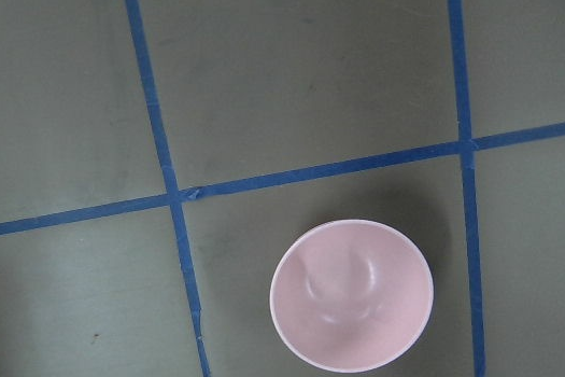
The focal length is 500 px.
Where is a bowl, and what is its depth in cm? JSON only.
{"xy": [351, 298], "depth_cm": 41.5}
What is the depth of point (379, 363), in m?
0.378
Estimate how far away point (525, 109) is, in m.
0.378
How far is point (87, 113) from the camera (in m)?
0.391
